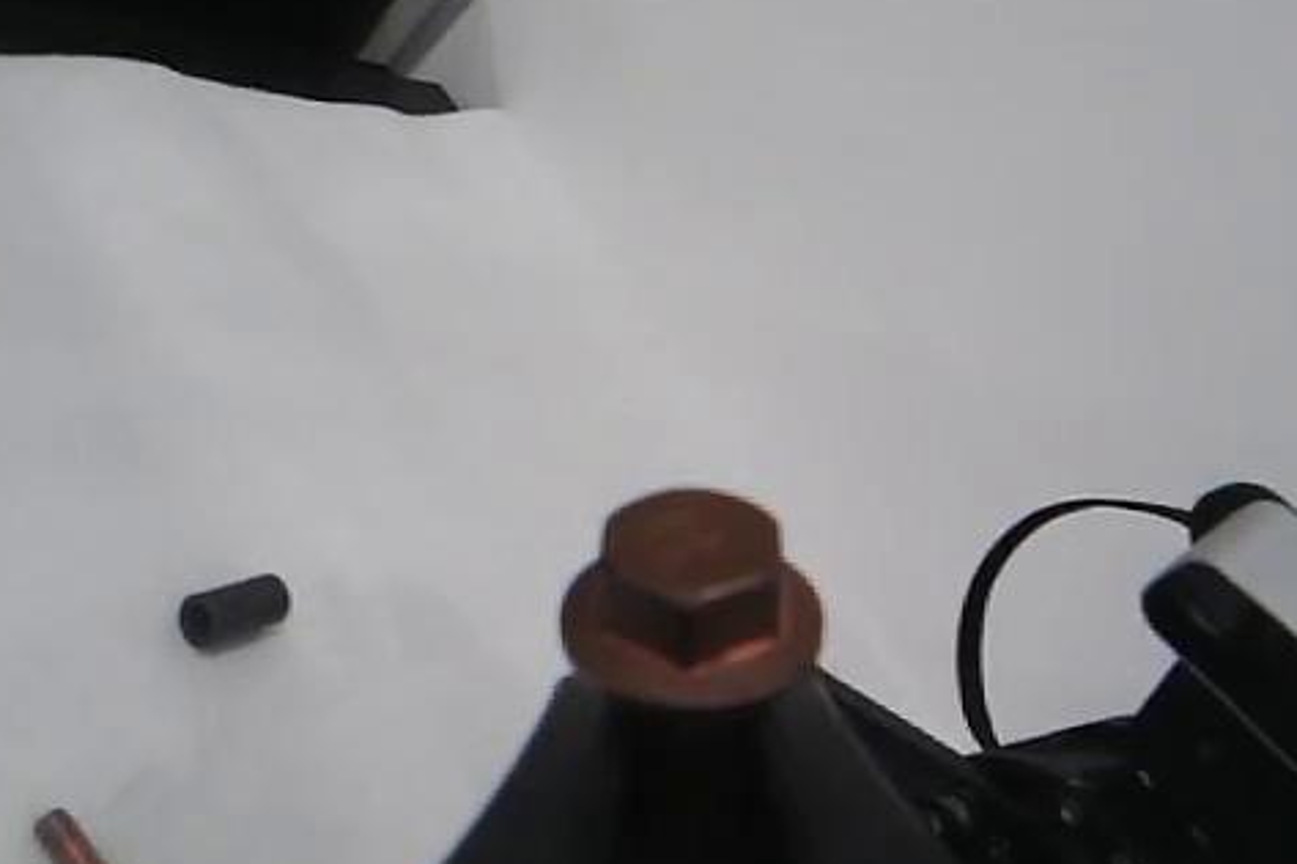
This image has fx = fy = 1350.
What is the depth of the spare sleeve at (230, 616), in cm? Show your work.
True size ~ 3.7 cm
Endpoints: (183, 631), (290, 598)
Size in the image = sqrt((290 - 183)**2 + (631 - 598)**2) = 112 px
Depth = focal length * true size / size in the image = 1350 * 3.7 / 112 = 44.6 cm
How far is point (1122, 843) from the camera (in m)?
0.228
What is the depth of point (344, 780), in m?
0.439
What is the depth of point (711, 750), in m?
0.095
